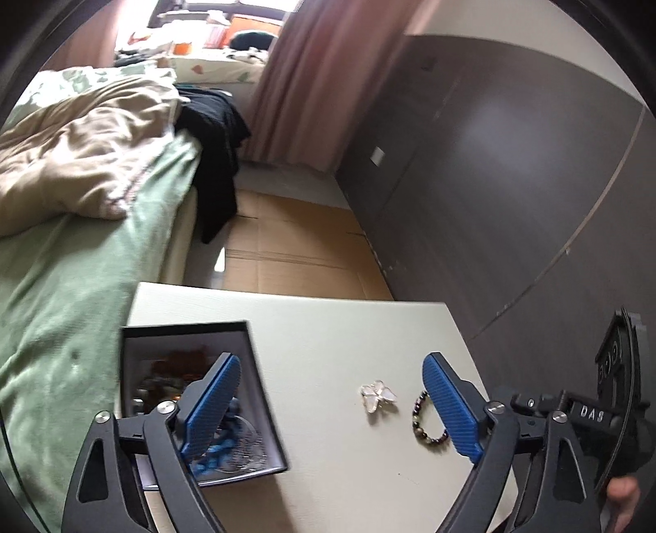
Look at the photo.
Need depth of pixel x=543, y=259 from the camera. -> Approx. 18.7 inches
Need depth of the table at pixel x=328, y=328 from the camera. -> Approx. 11.1 inches
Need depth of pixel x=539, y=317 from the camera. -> Approx. 18.9 inches
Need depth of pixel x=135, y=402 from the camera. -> Approx. 5.0 inches
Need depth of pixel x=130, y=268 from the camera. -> Approx. 9.2 inches
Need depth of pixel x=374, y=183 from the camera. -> Approx. 48.4 inches
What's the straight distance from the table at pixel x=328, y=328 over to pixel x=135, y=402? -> Approx. 8.3 inches
